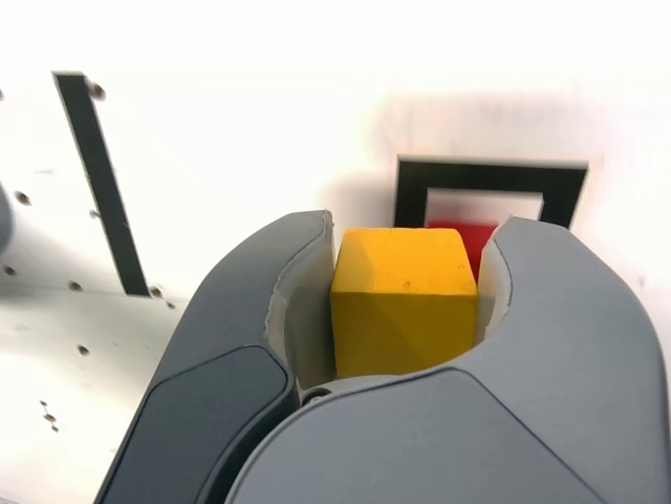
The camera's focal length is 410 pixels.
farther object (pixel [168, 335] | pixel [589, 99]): pixel [168, 335]
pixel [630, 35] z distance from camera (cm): 17.9
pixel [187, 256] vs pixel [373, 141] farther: pixel [187, 256]
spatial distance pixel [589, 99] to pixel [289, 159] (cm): 15.2
